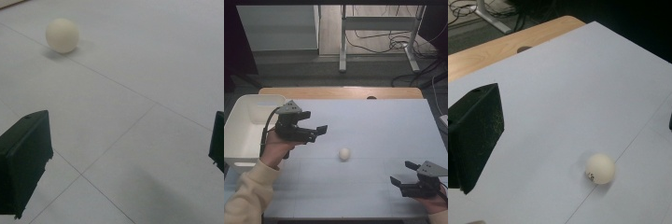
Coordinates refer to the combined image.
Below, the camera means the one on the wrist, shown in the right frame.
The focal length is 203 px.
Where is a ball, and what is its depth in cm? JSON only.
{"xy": [600, 168], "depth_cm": 25.7}
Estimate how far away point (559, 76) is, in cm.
41.7
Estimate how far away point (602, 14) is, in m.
1.408
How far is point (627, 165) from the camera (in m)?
0.309
